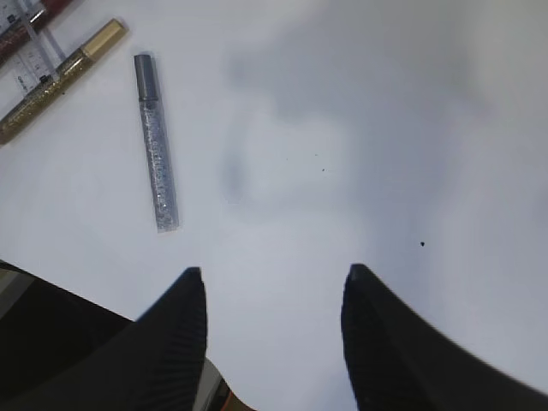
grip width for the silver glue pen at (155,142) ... 1.6 centimeters
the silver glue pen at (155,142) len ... 13.0 centimeters
